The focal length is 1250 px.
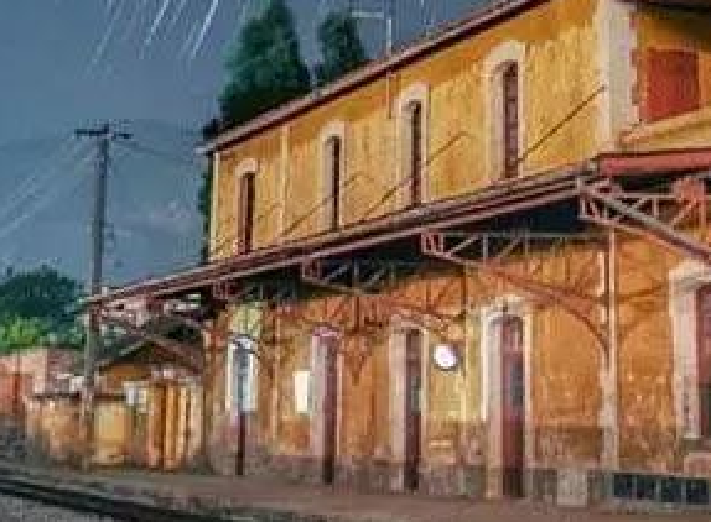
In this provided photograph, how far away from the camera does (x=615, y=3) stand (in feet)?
60.4

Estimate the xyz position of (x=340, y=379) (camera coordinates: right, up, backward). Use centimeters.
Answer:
(-28, -241, -2575)

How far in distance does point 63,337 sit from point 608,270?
62651mm

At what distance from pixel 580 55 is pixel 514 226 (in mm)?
2853

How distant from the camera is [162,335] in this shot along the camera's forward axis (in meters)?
33.9

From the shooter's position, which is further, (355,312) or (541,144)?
(355,312)

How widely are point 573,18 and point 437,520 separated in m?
8.23

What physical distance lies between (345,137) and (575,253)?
9019mm

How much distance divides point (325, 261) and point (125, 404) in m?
17.0

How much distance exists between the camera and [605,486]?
58.9 ft

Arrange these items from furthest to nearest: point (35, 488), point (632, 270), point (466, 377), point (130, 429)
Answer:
point (130, 429) → point (35, 488) → point (466, 377) → point (632, 270)

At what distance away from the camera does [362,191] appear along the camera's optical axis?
25853mm

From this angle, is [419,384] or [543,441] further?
[419,384]

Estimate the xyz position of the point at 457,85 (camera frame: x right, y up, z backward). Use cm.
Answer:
(185, 320, -2262)

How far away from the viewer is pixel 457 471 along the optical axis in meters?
21.5

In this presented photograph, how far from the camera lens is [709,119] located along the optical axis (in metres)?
16.6

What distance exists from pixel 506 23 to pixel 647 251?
18.8ft

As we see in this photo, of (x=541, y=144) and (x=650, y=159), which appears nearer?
(x=650, y=159)

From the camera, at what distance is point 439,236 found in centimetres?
1878

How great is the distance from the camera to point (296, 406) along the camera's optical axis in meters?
27.2

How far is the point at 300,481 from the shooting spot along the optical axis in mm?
26474

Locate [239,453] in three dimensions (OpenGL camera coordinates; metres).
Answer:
(-2.66, -4.45, -29.61)

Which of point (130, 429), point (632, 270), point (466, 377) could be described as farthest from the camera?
point (130, 429)
